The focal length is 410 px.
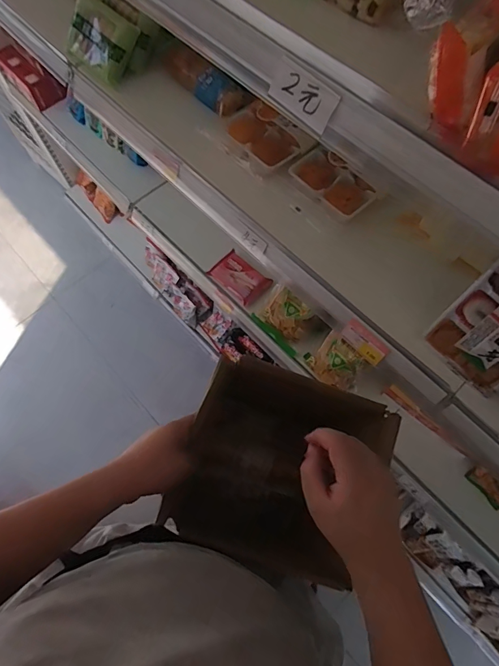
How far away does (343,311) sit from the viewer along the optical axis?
2.006 ft

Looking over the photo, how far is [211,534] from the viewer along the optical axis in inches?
26.28

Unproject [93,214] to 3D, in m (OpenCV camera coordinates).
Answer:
(-0.697, -0.526, 1.805)

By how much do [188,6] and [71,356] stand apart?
5.094ft

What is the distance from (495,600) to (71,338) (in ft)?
5.721

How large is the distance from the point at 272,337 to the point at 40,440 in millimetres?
1180

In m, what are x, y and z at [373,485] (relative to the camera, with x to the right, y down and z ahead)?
(0.114, 0.140, 0.373)

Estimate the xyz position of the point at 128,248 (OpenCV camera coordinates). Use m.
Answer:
(-0.534, -0.372, 1.781)

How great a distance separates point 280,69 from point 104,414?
1618 mm

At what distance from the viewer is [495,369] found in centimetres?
51.8

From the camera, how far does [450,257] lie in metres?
0.604

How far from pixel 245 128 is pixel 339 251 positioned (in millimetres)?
276

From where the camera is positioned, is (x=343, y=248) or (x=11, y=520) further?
(x=343, y=248)

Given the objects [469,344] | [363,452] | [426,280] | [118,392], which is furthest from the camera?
[118,392]

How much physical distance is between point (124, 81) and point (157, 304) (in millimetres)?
1077

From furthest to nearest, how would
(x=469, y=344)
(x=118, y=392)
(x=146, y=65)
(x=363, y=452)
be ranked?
1. (x=118, y=392)
2. (x=146, y=65)
3. (x=469, y=344)
4. (x=363, y=452)

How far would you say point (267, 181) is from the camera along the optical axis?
25.95 inches

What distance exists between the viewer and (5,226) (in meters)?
1.887

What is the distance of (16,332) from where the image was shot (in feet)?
5.731

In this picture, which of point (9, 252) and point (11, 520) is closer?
point (11, 520)

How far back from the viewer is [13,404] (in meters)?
1.643

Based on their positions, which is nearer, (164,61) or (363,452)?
(363,452)

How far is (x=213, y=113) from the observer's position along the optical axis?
71.6 cm
